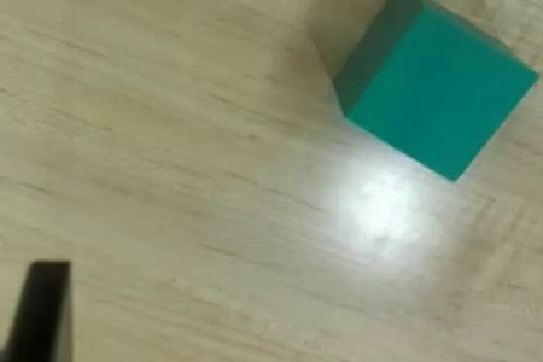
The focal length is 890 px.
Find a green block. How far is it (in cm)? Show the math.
Pixel: (439, 88)
Edge pixels: (390, 145), (470, 24)
Size in pixels = √((470 − 390)² + (145 − 24)²) = 145 px
Physical size ≈ 4.5 cm
Distance = focal length × physical size / size in pixels = 890 × 4.5 / 145 = 27.6 cm
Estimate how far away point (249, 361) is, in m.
0.39
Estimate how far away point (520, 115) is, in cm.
33.3
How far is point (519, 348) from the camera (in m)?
0.38
